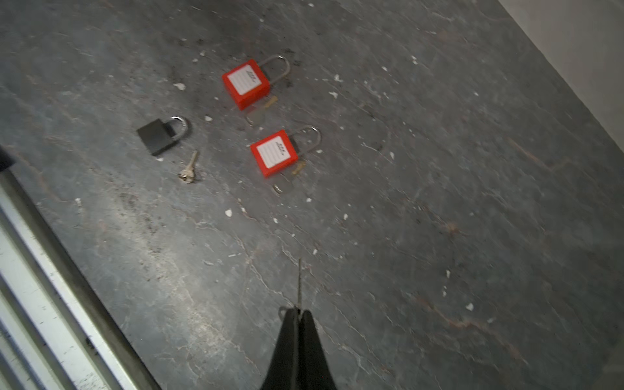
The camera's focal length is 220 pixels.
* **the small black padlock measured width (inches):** 1.3
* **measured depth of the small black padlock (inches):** 9.8
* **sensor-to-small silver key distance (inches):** 10.0
